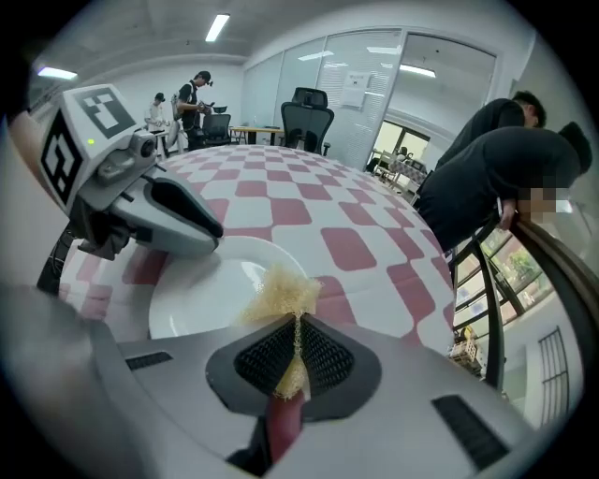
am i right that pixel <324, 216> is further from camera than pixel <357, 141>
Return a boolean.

False

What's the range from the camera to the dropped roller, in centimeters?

Not visible

